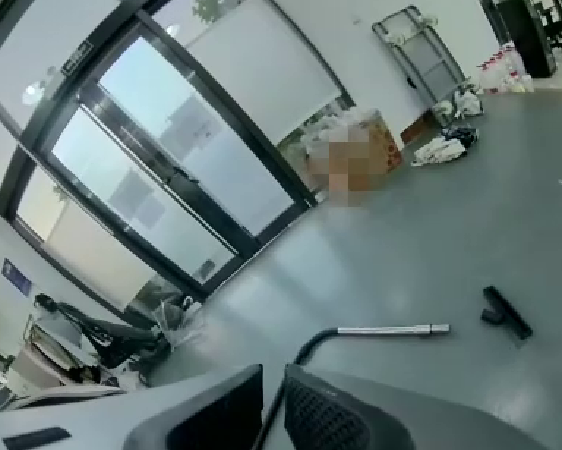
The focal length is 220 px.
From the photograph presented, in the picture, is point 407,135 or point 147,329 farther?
point 147,329

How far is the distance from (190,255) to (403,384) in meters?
2.082

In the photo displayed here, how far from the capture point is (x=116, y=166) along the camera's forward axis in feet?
5.724

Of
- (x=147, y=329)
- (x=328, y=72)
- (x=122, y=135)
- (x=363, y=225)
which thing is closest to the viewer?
(x=363, y=225)

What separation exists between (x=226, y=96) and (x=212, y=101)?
127mm

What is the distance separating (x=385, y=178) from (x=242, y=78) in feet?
4.882

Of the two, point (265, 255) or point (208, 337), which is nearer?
point (208, 337)

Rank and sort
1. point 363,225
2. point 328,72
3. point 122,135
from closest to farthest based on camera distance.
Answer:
point 363,225, point 122,135, point 328,72

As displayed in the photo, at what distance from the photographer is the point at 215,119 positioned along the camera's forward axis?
1.854 meters

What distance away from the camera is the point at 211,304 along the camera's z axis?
2.121 meters

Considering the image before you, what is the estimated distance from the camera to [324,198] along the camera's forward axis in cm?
223.3

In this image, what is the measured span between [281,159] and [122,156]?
145.0 cm

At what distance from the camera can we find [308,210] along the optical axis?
7.434 ft

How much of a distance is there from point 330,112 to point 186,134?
52.85 inches

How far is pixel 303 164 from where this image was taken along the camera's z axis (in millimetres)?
2187

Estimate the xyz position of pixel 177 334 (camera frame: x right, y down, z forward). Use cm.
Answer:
(-102.4, 105.7, 188.1)

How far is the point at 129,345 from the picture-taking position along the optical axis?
1769 millimetres

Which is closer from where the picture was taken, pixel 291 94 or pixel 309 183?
pixel 291 94

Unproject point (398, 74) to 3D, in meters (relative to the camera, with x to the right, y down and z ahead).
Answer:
(1.066, -1.414, 1.755)

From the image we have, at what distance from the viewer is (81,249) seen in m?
1.880

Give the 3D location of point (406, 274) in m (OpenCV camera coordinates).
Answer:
(0.609, 0.227, 0.974)

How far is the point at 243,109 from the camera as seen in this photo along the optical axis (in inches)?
73.71

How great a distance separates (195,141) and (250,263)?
4.176 feet
